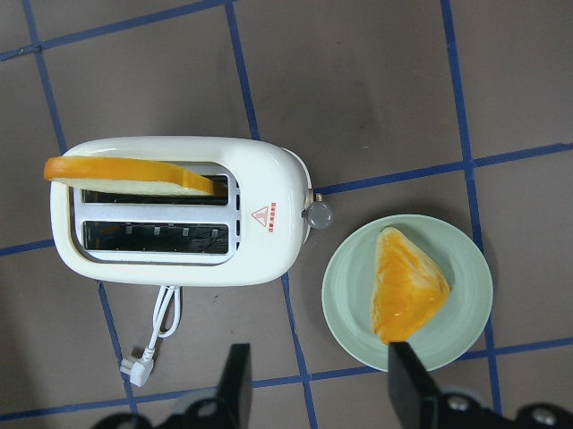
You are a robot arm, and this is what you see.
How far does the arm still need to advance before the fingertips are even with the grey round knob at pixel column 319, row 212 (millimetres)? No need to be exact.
~208 mm
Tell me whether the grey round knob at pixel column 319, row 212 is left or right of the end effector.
right
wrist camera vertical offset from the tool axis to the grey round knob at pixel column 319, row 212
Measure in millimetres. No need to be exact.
up by 37 mm
